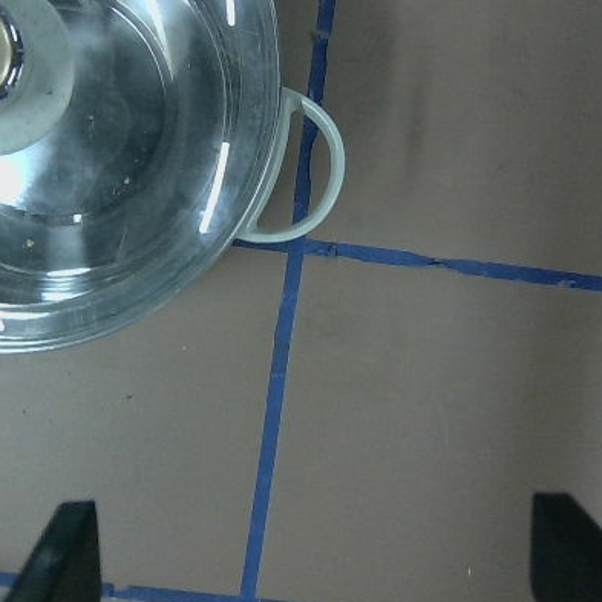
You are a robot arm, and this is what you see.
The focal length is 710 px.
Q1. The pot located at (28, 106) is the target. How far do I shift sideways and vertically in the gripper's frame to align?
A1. Left by 99 mm; up by 105 mm

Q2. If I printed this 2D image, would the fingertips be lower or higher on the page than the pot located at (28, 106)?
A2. Lower

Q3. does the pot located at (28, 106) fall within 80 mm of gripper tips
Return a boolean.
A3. False

